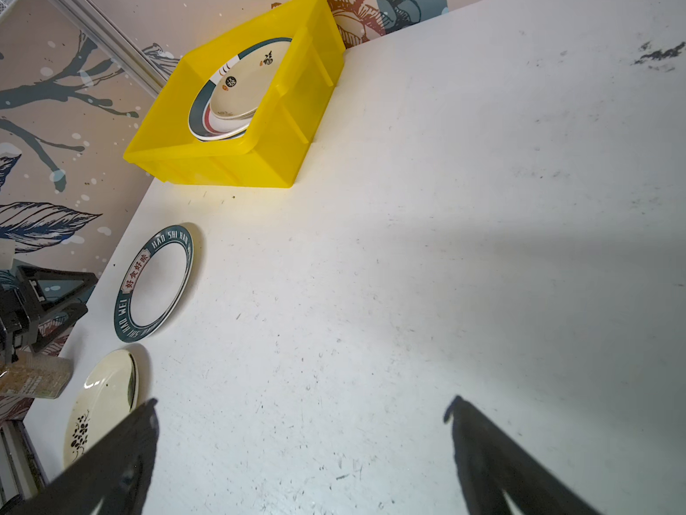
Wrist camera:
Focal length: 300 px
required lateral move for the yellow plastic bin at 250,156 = left
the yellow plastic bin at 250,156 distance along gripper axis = 292 millimetres
